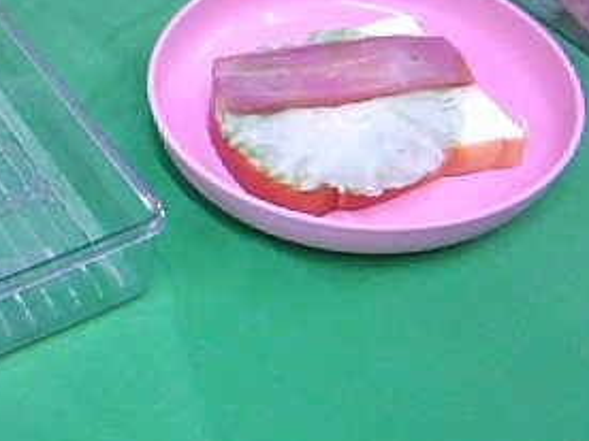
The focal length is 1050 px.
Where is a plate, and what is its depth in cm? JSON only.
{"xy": [282, 1], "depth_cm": 58.0}
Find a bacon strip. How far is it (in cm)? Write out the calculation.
Pixel: (344, 71)
Endpoints: (214, 86), (465, 58)
Span in the image = √((465 - 214)² + (86 - 58)²) = 253 px
Real span ≈ 12.6 cm
Depth = focal length × real span / span in the image = 1050 × 12.6 / 253 = 52.3 cm
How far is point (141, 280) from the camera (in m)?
0.455
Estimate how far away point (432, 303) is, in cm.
46.4
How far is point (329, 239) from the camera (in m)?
0.462
